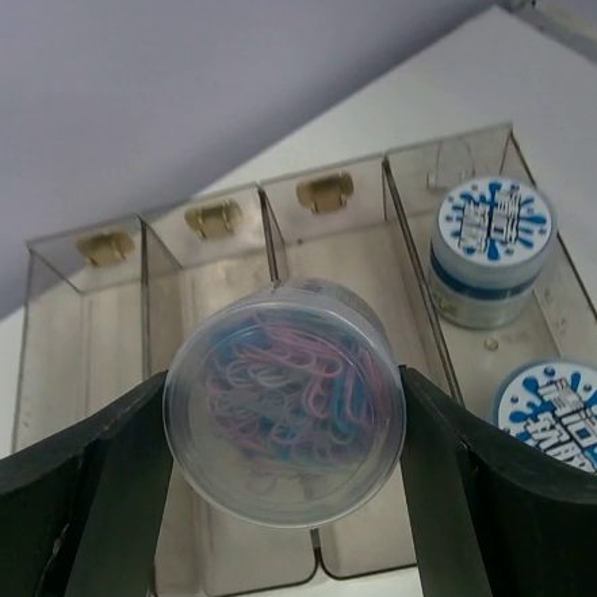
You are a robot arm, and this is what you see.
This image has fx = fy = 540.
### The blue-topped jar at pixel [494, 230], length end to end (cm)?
My estimate is 8.9 cm.

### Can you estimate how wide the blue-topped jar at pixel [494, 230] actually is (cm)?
roughly 6.0 cm

